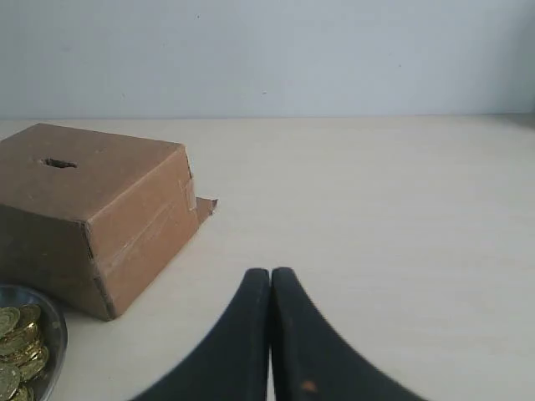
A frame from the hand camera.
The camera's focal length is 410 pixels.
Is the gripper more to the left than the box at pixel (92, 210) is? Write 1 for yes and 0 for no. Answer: 0
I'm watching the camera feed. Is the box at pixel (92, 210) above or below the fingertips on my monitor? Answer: above
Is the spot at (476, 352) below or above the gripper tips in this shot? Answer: below
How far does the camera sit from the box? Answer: 30.5 centimeters
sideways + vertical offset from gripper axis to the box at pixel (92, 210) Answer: 12.7 centimeters to the left, then 5.1 centimeters down
